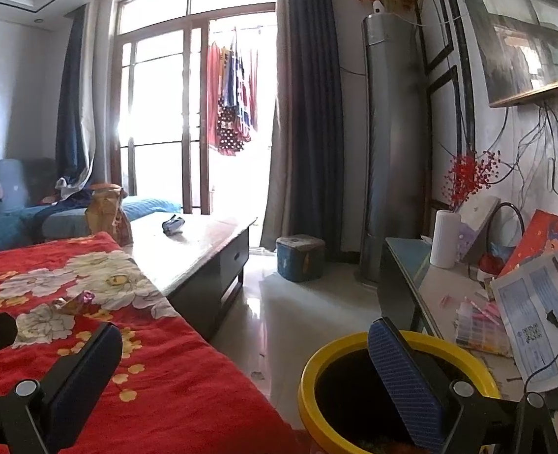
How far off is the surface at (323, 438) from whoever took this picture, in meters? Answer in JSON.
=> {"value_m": 0.248}
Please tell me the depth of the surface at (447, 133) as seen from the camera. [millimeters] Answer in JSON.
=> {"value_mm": 1509}
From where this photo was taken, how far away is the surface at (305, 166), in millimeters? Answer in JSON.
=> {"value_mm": 2125}
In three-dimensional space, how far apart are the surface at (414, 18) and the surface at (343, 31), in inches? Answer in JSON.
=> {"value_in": 22.7}
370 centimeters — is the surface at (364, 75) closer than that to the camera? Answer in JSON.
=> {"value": true}
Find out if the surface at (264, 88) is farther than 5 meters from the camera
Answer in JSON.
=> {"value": false}
